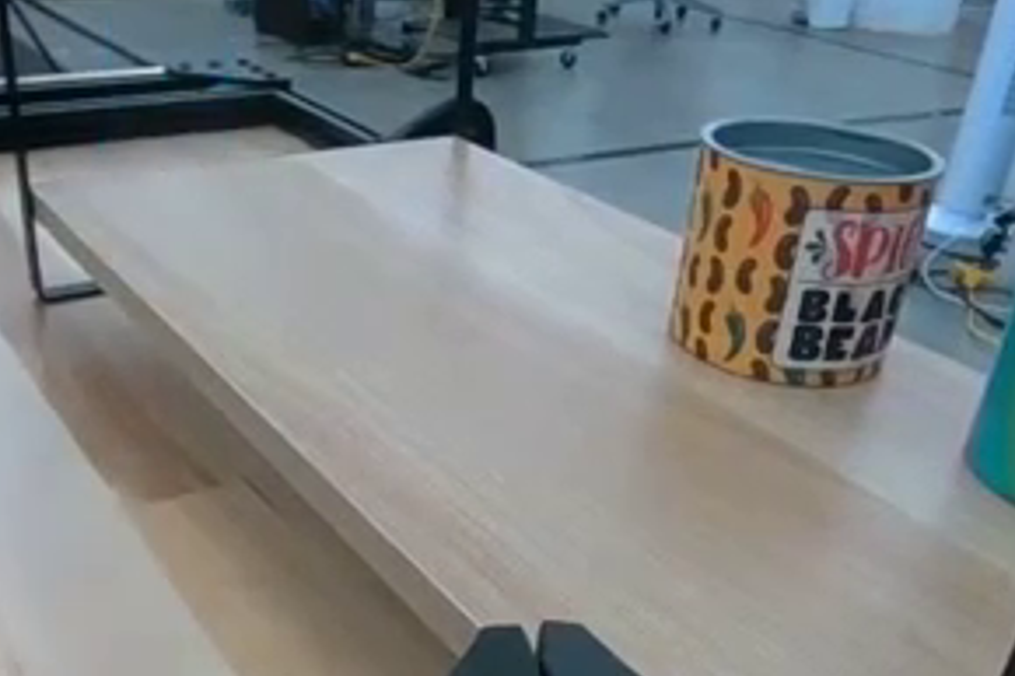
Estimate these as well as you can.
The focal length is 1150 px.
To grasp the orange-and-black can at (806, 211), what opening width is needed in cm? Return JSON.
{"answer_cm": 6.1}
Looking at this photo, what's the depth of the orange-and-black can at (806, 211) in cm? Return JSON.
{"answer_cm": 30.0}
